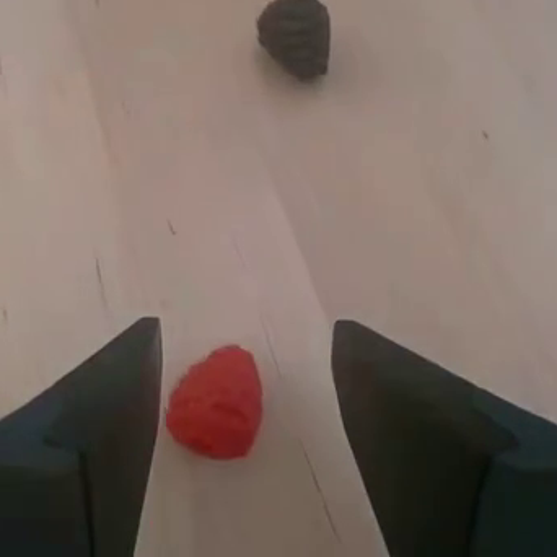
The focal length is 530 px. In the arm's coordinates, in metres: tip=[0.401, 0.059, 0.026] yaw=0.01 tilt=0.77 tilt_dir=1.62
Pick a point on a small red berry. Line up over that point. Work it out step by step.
Small red berry: pixel (217, 403)
Going straight down, the gripper lands at: (250, 373)
Gap right in the image: about -0.008 m
Gap up in the image: about -0.008 m
Image right, in the arm's axes = (cos(yaw), sin(yaw)) = (cos(0.01), sin(0.01)) = (1.000, 0.010)
Image up, in the arm's axes = (-sin(yaw), cos(yaw)) = (-0.010, 1.000)
Move = gap right * image right + gap up * image up = -0.008 * (1.000, 0.010) + (-0.008) * (-0.010, 1.000) = (-0.008, -0.008) m
Target = tip + move = (0.401, 0.059) + (-0.008, -0.008) = (0.393, 0.051) m
Distance to move = sqrt((-0.008)^2 + (-0.008)^2) = 0.011 m
Already lined up (within 0.02 m)? 0.011 < 0.02, so yes
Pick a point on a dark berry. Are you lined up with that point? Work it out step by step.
Dark berry: pixel (295, 31)
Going straight down, the gripper lands at: (250, 373)
Gap right in the image: about 0.017 m
Gap up in the image: about 0.107 m
Image right, in the arm's axes = (cos(yaw), sin(yaw)) = (cos(0.01), sin(0.01)) = (1.000, 0.010)
Image up, in the arm's axes = (-sin(yaw), cos(yaw)) = (-0.010, 1.000)
Move = gap right * image right + gap up * image up = 0.017 * (1.000, 0.010) + 0.107 * (-0.010, 1.000) = (0.016, 0.107) m
Target = tip + move = (0.401, 0.059) + (0.016, 0.107) = (0.417, 0.166) m
Distance to move = sqrt(0.016^2 + 0.107^2) = 0.108 m
Lined up (within 0.02 m)? 0.108 >= 0.02, so no
